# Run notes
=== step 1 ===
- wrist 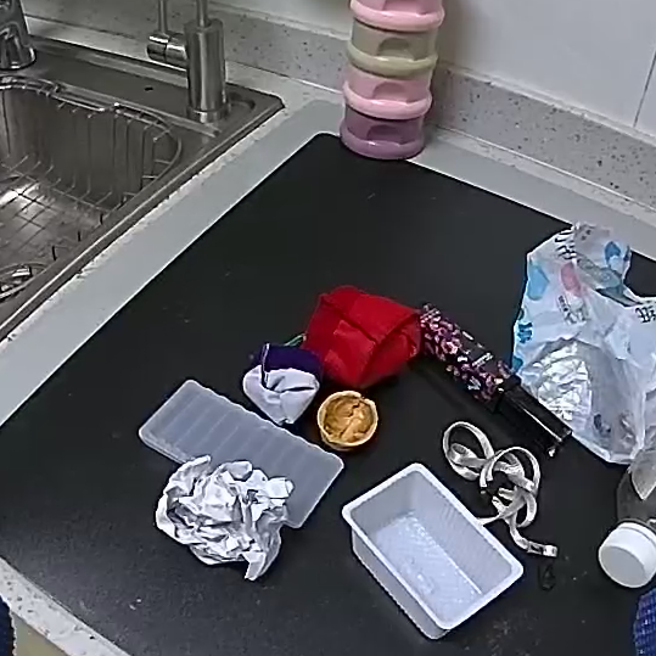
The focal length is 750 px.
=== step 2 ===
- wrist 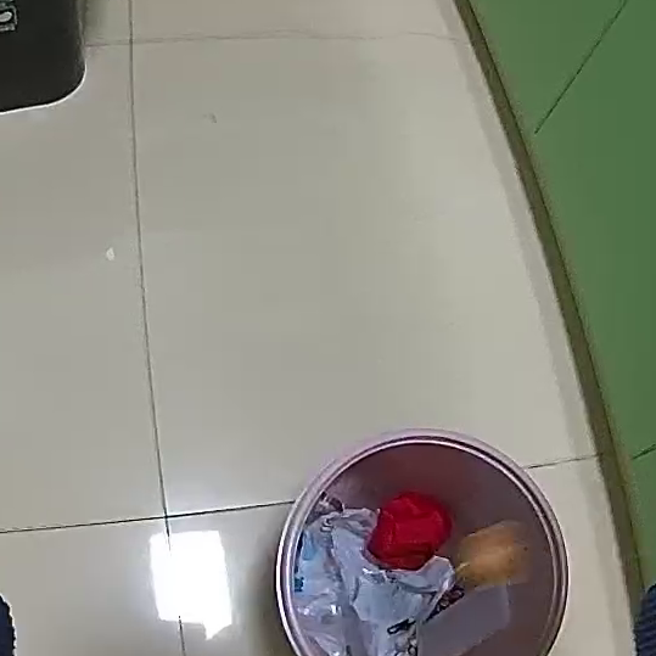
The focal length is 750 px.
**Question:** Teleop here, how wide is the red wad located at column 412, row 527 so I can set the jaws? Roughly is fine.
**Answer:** About 6 cm

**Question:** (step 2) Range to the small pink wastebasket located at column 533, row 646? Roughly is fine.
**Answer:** About 51 cm

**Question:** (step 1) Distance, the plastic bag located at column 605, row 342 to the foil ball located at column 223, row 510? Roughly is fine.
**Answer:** About 24 cm

